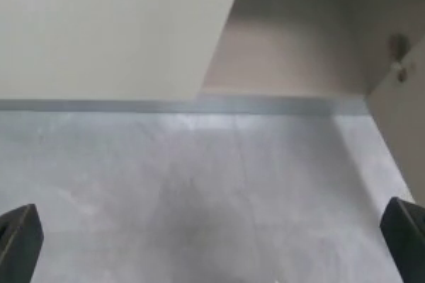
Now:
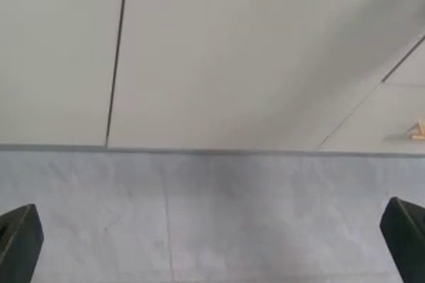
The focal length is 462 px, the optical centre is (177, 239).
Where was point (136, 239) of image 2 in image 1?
[218, 188]
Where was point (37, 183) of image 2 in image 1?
[127, 139]
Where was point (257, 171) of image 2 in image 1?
[315, 128]
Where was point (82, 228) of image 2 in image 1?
[170, 179]
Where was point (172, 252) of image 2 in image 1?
[249, 199]
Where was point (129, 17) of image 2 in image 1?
out of view
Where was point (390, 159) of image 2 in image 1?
out of view
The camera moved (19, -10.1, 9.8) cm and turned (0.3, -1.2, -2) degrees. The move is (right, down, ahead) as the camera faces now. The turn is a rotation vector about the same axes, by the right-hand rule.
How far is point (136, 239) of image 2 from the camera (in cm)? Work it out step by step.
Same point in image 1: (218, 188)
Lens distortion: small
Without the rotation = (218, 188) rotated by (-0.3, 1.2, 2) degrees = (229, 192)
Disparity in x = 229 - 136 = 93 px
Pixels from centre = 229 - 177 = 52 px
Depth = (focal length · move right - pixels from centre · move ahead) / disparity = (462 · 19 - 52 · 9.8) / 93 = (8778 - 509.6) / 93 = 8268.4 / 93 = 88.9 cm
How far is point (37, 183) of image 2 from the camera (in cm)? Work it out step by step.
Same point in image 1: (127, 139)
Lens distortion: small
Without the rotation = (127, 139) rotated by (-0.3, 1.2, 2) degrees = (140, 140)
Disparity in x = 140 - 37 = 103 px
Pixels from centre = 140 - 177 = -37 px
Depth = (focal length · move right - pixels from centre · move ahead) / disparity = (462 · 19 - (-37) · 9.8) / 103 = (8778 - (-362.6)) / 103 = 9140.6 / 103 = 88.7 cm
